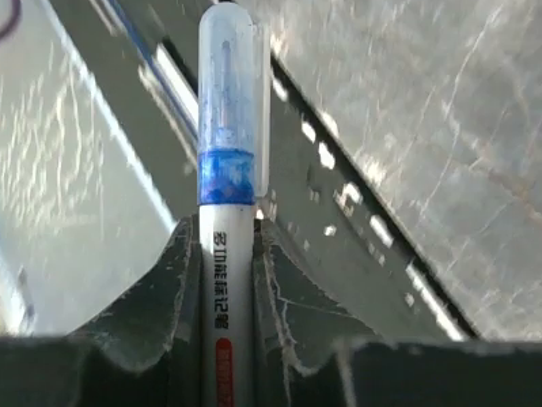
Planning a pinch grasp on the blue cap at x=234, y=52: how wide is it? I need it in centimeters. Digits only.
1.4
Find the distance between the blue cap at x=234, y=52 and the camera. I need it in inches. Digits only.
4.8
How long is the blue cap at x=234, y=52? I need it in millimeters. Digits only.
42
